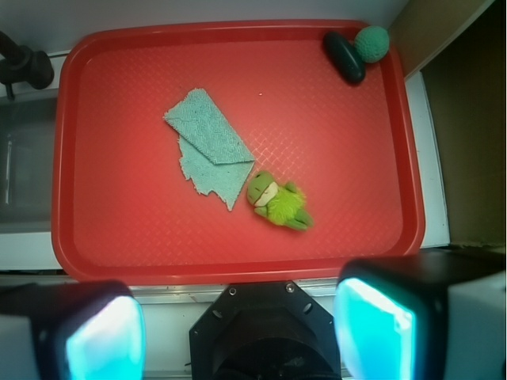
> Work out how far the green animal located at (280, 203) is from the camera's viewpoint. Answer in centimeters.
About 26.1 cm.
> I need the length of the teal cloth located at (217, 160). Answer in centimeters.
About 12.3 cm.
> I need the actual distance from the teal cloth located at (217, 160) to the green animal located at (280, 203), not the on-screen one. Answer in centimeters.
About 8.5 cm.
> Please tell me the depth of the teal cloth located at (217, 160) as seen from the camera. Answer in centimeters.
About 28.8 cm.
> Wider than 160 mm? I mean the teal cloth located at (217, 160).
No.
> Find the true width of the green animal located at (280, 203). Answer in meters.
About 0.044 m.
